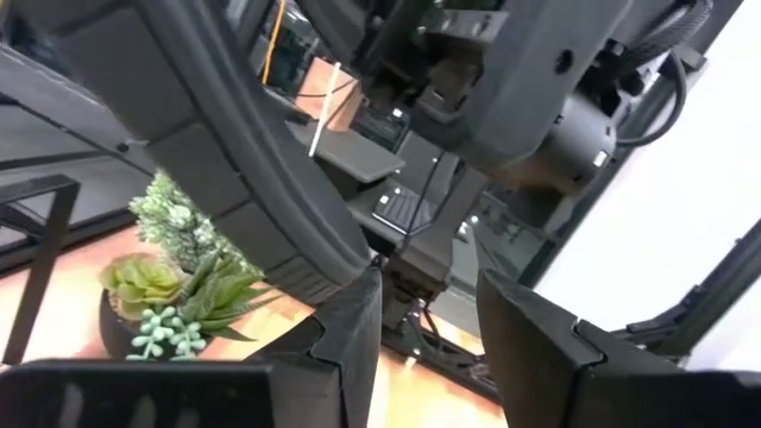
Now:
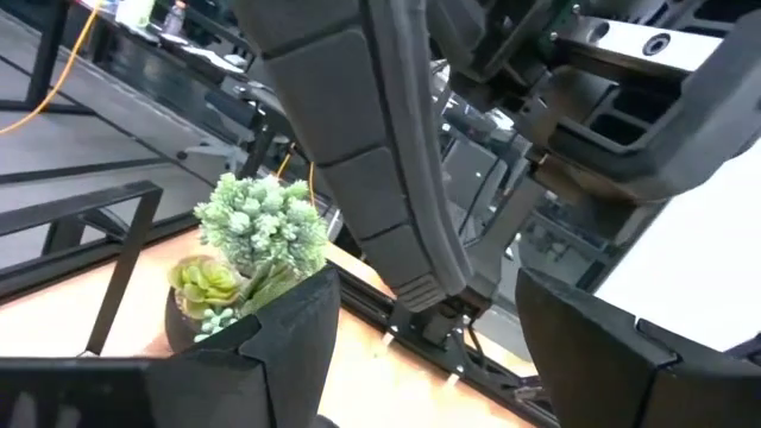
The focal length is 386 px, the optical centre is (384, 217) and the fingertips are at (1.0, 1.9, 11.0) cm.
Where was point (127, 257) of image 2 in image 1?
[45, 258]
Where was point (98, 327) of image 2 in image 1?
[15, 335]
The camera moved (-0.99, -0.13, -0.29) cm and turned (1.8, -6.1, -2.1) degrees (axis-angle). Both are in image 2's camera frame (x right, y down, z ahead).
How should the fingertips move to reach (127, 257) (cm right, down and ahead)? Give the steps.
Match in image 1: (45, 258)
Lens distortion: small, but there's too little parallax to triangulate reliably
Depth: about 23.5 cm
Right of the camera: about -15.8 cm
Down from the camera: about 2.4 cm
From the fingertips = (right, down, depth) - fingertips = (-15.8, 2.4, 23.5) - (1.0, 1.9, 11.0) = (-16.8, 0.5, 12.5) cm
Between the fingers? no
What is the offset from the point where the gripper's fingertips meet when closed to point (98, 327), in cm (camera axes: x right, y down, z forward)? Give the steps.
Match in image 1: (15, 335)
Lens distortion: small
With the camera's turn undone = (15, 335) rotated by (-1.8, 6.1, 2.1) degrees = (80, 325)
Parallax in x = 80 - 98 = -18 px
Pixels from centre = 80 - 384 = -304 px
Depth = (focal length * move right - pixels from centre * move ahead) / parallax = (386 * (-0.99) - (-304) * (-0.29)) / (-18) = (-382.14 - 88.16) / (-18) = -470.3 / (-18) = 26.1 cm
Right of the camera: about -19.6 cm
Down from the camera: about 7.5 cm
From the fingertips = (right, down, depth) - fingertips = (-19.6, 7.5, 26.1) - (1.0, 1.9, 11.0) = (-20.6, 5.6, 15.1) cm
Between the fingers? no
